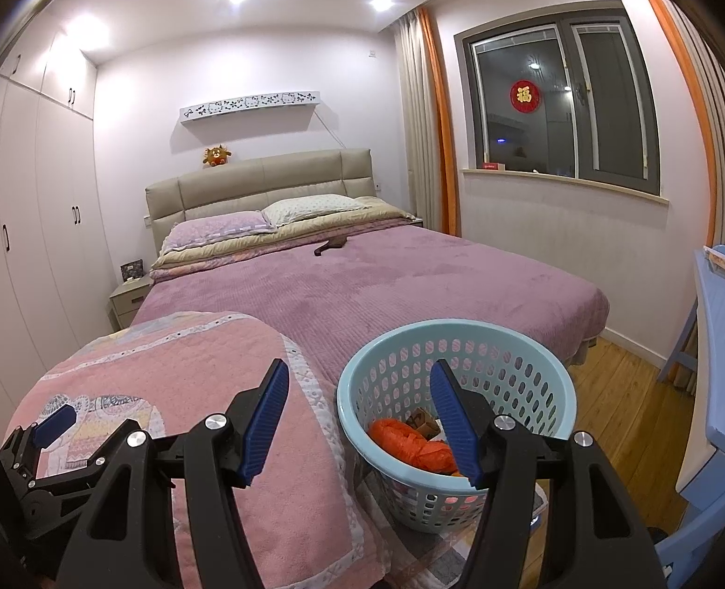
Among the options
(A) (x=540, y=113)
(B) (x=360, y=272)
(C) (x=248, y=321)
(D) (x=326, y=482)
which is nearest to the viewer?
(D) (x=326, y=482)

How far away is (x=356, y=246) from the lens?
4.947ft

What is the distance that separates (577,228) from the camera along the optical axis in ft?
4.429

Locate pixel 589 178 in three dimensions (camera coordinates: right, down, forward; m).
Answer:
(1.374, -0.703, 1.230)

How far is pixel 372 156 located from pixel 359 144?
0.550 ft

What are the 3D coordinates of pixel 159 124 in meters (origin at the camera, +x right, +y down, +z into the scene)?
(-1.604, -1.350, 1.549)

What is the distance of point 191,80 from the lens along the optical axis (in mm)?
1524

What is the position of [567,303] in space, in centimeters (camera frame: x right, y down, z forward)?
(67.3, 2.9, 77.3)

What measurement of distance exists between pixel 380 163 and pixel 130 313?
248.8cm

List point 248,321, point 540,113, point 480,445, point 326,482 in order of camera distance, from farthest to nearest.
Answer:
point 540,113 → point 248,321 → point 326,482 → point 480,445

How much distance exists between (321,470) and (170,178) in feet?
7.623

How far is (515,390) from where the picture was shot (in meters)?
0.350

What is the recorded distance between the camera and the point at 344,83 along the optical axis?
6.877 feet

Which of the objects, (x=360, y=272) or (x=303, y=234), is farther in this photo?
(x=303, y=234)

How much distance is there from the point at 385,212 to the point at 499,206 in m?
0.855

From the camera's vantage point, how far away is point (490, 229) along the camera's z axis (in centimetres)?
201.6

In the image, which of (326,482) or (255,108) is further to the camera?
(255,108)

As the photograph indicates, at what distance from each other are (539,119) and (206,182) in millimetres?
2388

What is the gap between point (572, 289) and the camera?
84.1 cm

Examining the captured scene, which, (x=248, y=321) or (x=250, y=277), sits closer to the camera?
(x=248, y=321)

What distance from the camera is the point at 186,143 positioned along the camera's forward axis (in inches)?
68.10

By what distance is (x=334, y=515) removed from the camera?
165mm

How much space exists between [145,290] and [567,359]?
2467mm
